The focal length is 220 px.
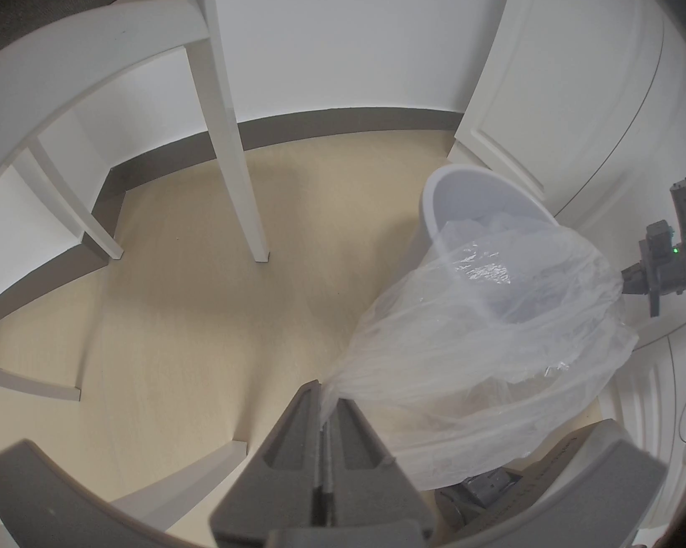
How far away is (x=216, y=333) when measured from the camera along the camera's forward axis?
319mm

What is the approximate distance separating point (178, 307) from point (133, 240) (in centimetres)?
24.7

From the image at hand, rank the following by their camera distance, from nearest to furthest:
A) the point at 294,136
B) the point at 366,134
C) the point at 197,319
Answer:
1. the point at 197,319
2. the point at 294,136
3. the point at 366,134

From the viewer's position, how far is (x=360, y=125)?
2.170 feet

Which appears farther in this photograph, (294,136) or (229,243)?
(294,136)

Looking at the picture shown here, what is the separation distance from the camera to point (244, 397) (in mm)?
280

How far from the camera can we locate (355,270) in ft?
1.359

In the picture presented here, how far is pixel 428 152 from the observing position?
0.685 meters

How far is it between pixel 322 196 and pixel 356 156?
218 millimetres

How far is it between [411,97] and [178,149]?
2.567 ft

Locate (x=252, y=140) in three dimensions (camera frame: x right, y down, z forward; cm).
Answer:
(-26.2, -40.3, 55.0)

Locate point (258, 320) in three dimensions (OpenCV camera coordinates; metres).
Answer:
(-0.141, 0.079, 0.341)

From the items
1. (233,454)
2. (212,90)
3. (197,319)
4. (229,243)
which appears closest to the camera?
(212,90)

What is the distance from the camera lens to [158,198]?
0.440m

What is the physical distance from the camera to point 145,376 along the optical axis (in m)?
0.257

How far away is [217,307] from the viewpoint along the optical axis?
339mm

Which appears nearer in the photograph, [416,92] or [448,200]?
[448,200]

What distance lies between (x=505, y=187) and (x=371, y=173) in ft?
1.302

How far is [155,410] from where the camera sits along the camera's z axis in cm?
23.6

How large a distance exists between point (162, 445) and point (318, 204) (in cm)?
56.4

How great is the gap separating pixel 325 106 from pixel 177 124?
430 mm

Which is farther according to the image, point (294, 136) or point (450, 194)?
point (294, 136)

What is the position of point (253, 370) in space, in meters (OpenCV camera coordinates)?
(-0.138, 0.151, 0.302)
